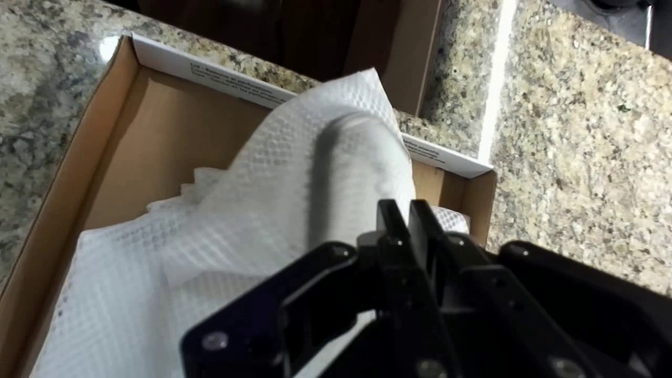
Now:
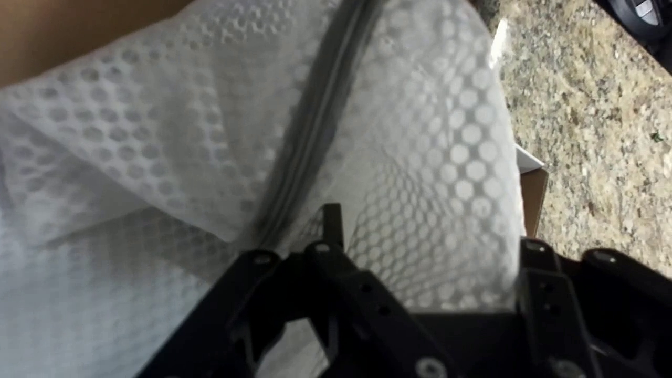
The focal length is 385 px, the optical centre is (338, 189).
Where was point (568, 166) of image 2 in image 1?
[533, 153]
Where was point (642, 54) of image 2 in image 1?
[604, 36]
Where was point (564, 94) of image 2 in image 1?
[524, 94]
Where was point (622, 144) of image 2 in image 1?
[588, 122]
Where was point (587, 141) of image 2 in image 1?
[550, 128]
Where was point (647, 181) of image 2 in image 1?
[616, 150]
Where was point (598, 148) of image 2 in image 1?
[562, 132]
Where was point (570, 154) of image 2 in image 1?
[534, 143]
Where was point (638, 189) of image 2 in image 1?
[607, 158]
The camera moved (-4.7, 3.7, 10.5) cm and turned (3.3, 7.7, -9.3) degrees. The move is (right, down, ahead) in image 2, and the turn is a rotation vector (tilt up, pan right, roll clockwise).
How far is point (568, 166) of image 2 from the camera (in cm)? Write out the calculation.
In image 1: (533, 153)
Lens distortion: small
Without the rotation = (533, 153) rotated by (-3.3, -7.7, 9.3) degrees = (473, 203)
Disparity in x = 473 - 568 = -95 px
Pixels from centre = 473 - 338 = 135 px
Depth = (focal length × move right - pixels from centre × move ahead) / disparity = (385 × (-4.7) - 135 × 10.5) / (-95) = (-1809.5 - 1417.5) / (-95) = -3227 / (-95) = 34.0 cm
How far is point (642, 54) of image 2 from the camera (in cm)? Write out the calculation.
In image 1: (604, 36)
Lens distortion: small
Without the rotation = (604, 36) rotated by (-3.3, -7.7, 9.3) degrees = (547, 108)
Disparity in x = 547 - 642 = -95 px
Pixels from centre = 547 - 338 = 209 px
Depth = (focal length × move right - pixels from centre × move ahead) / disparity = (385 × (-4.7) - 209 × 10.5) / (-95) = (-1809.5 - 2194.5) / (-95) = -4004 / (-95) = 42.1 cm
